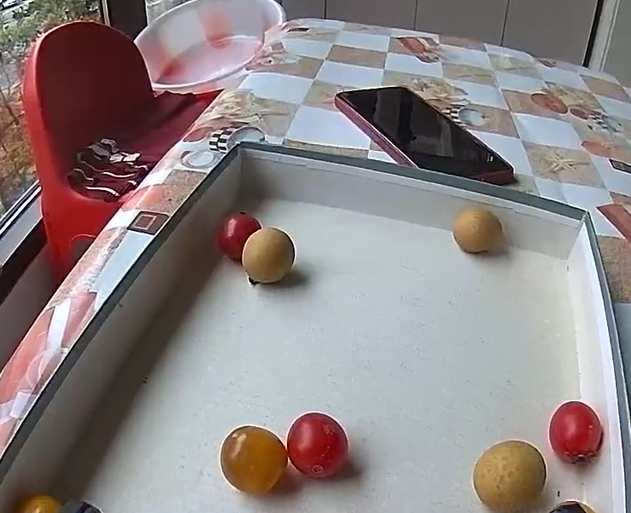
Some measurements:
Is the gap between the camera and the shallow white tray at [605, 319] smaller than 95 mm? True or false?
False.
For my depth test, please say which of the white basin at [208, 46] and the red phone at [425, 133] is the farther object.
white basin
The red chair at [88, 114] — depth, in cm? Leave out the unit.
88.0
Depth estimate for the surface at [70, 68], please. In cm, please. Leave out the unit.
83.1
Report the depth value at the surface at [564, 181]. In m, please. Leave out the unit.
0.371
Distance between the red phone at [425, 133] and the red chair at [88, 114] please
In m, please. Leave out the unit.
0.712
